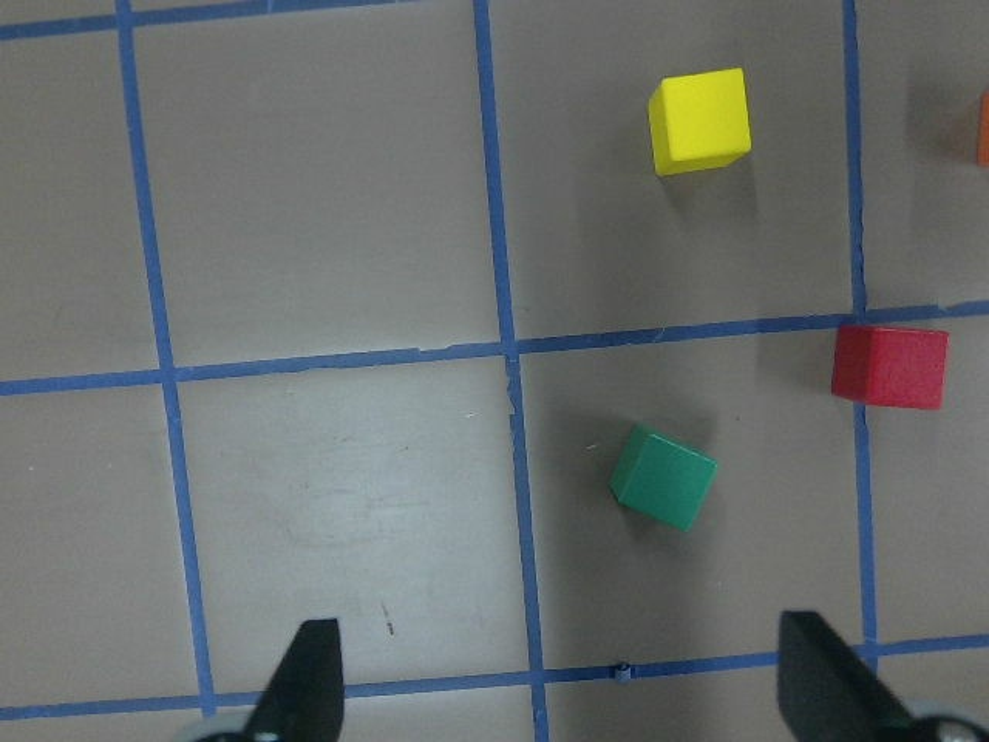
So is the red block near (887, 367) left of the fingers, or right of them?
Right.
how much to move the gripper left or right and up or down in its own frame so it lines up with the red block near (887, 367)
Right: 23.1 centimeters, up: 3.1 centimeters.
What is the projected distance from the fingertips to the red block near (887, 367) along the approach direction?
29.0 centimeters.
